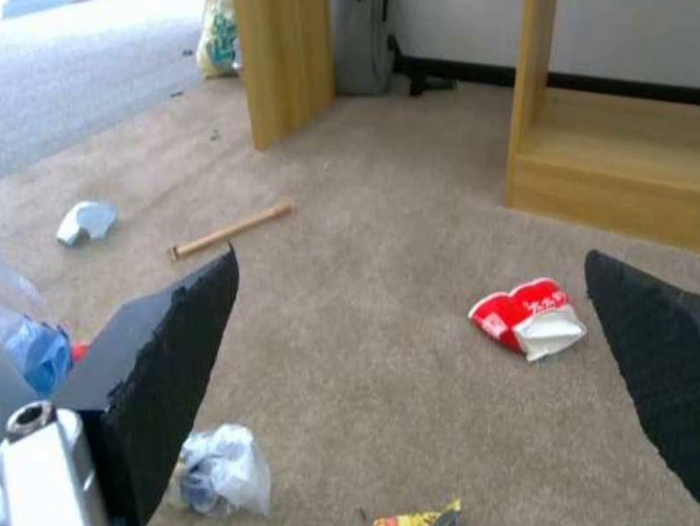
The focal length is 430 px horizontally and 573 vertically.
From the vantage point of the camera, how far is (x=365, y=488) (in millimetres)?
496

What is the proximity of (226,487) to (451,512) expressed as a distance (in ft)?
0.780

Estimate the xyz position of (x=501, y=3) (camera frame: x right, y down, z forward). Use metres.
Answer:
(0.486, -0.622, 1.330)

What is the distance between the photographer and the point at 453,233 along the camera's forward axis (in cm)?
83.8

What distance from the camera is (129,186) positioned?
43.46 inches

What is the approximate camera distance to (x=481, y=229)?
0.839 m

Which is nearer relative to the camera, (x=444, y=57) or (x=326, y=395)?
(x=326, y=395)

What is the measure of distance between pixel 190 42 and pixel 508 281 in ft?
6.642

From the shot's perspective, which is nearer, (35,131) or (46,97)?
(35,131)

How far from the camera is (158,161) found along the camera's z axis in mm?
1204

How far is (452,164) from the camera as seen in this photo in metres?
1.045

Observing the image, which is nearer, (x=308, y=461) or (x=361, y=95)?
(x=308, y=461)

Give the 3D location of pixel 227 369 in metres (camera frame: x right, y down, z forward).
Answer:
(-0.182, 0.120, 0.649)

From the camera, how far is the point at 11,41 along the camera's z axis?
98.12 inches

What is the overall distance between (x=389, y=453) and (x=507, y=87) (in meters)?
1.173

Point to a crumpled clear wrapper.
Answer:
[219,471]

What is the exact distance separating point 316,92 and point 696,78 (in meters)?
1.103

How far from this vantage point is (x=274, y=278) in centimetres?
79.2
